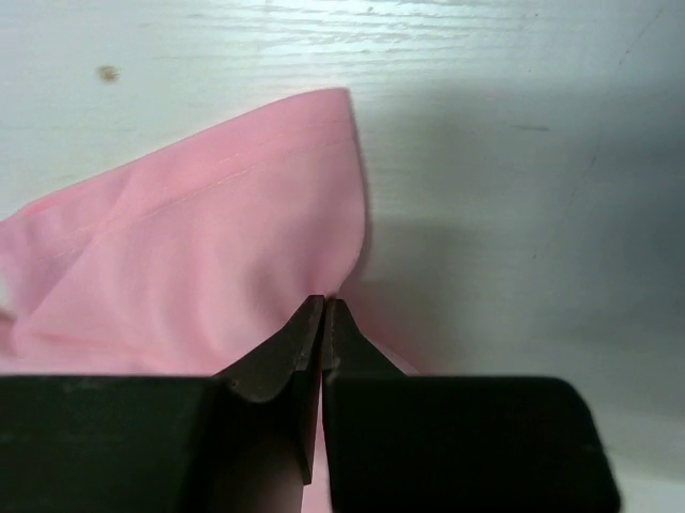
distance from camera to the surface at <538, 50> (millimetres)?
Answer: 122 mm.
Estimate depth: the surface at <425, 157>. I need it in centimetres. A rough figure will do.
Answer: I'd say 14 cm.
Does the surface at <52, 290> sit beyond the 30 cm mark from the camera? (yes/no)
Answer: no
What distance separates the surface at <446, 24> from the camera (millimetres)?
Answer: I'd estimate 123 mm.
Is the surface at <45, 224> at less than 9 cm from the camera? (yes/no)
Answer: no
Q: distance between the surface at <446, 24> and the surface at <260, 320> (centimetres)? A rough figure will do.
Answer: It's about 12 cm.
